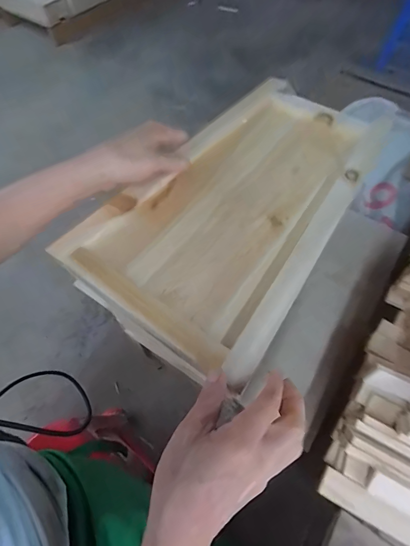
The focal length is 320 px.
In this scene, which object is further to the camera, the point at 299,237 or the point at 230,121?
the point at 230,121

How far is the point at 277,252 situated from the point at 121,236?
181mm

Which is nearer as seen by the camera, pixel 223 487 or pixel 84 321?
pixel 223 487

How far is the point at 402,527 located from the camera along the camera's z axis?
32.4 centimetres

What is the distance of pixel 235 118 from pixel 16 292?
1001 millimetres

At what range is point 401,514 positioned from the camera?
1.082 ft

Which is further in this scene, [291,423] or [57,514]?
[57,514]

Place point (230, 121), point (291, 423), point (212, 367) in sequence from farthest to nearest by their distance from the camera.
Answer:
point (230, 121)
point (212, 367)
point (291, 423)

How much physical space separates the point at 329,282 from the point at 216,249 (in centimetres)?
46.8

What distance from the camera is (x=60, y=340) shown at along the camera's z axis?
3.635ft

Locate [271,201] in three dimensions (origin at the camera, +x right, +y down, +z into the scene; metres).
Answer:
(0.083, -0.090, 0.401)

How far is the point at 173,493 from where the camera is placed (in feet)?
0.697

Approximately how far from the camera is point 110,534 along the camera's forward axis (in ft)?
1.102

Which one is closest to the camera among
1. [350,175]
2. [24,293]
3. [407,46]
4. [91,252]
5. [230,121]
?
[91,252]

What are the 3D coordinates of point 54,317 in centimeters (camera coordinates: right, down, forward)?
(-53.1, 15.6, 113.1)

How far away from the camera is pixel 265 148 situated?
456 millimetres

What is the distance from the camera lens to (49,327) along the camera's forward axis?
1.119 metres

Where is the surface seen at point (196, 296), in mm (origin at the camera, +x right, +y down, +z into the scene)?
(-9, 25, 338)

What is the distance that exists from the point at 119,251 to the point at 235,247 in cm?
13.2

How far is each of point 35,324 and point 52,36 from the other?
188.1 centimetres

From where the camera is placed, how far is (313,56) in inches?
76.06

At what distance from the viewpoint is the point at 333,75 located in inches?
73.77

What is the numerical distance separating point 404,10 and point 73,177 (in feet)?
6.742
